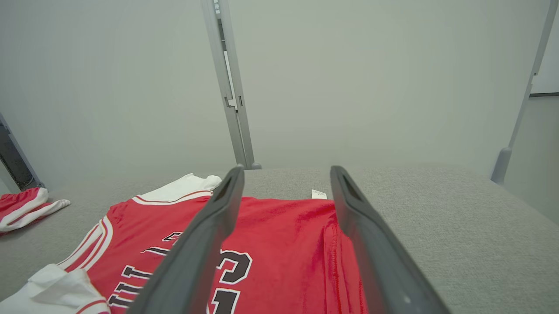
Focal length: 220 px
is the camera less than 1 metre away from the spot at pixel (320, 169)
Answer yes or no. yes
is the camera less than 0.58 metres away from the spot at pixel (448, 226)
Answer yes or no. yes
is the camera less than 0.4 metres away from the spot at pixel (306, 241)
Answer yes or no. yes
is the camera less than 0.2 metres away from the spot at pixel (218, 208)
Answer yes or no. yes
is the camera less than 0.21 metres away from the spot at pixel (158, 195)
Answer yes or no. no
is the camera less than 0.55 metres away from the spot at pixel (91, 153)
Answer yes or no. no
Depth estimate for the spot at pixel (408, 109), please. around 0.727 metres
